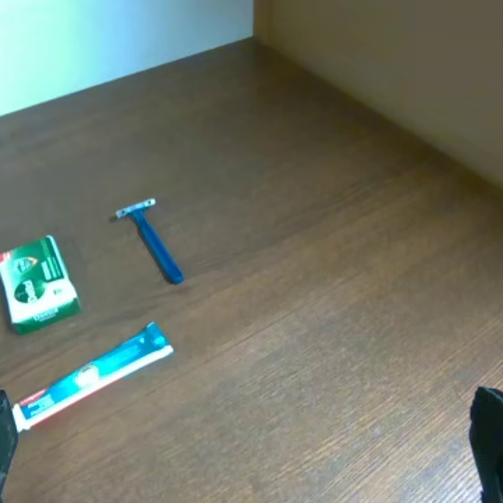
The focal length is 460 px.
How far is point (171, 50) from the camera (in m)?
0.738
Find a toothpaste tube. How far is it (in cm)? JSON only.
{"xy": [146, 348], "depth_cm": 38.4}
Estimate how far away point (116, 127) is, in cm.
62.3
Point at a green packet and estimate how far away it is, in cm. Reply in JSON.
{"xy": [41, 292], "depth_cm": 40.3}
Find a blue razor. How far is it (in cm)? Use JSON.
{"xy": [133, 210], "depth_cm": 49.9}
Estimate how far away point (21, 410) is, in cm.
34.1
